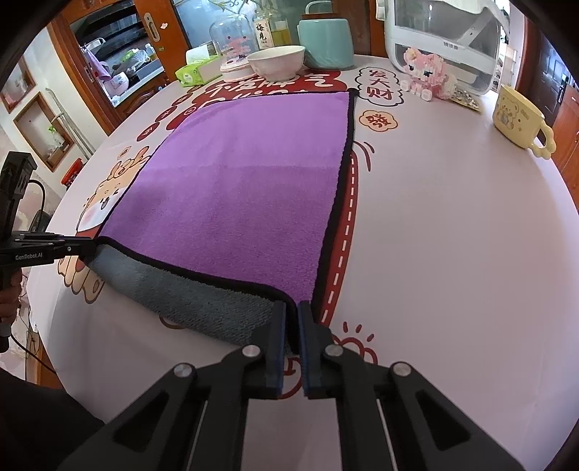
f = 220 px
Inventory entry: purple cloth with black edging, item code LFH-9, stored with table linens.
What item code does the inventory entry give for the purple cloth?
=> The item code for the purple cloth is LFH-9.
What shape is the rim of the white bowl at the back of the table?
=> Round
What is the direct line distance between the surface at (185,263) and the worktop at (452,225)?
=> 0.231 meters
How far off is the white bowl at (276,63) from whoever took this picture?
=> 0.287 meters
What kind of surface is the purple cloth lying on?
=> A pale tabletop with printed cartoon designs
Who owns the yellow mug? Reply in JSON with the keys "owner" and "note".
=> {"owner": null, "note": "The photo can't show who owns the yellow mug."}
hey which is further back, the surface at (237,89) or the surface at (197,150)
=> the surface at (237,89)
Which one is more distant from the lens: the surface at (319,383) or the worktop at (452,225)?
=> the worktop at (452,225)
